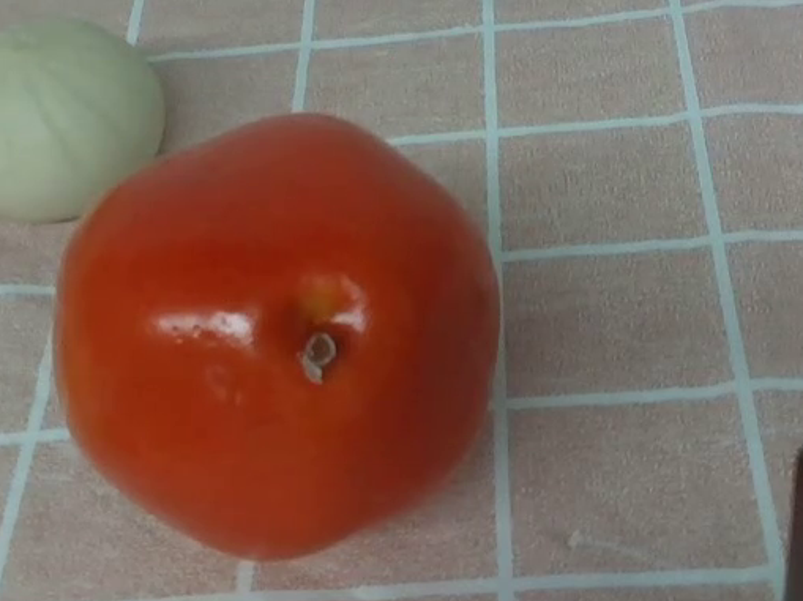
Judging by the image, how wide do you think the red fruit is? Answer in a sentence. The breadth of the red fruit is about 7.8 centimeters.
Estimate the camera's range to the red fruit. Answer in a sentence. The camera is separated from the red fruit by 22.8 centimeters.
